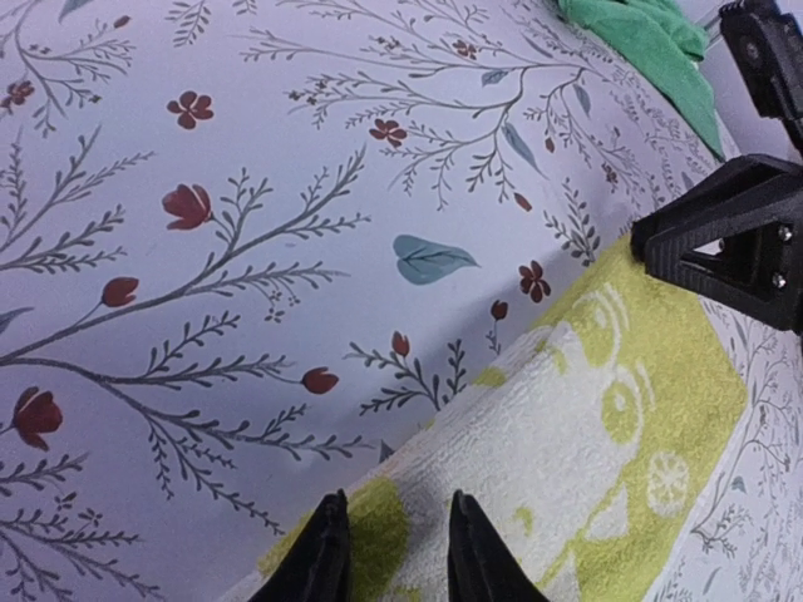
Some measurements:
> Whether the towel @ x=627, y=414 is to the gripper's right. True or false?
true
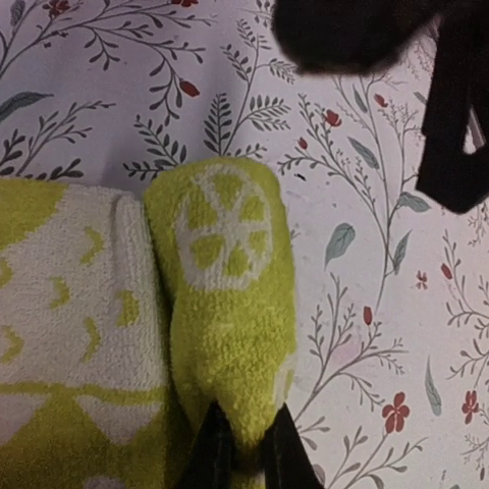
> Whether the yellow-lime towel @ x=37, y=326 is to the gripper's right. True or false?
false
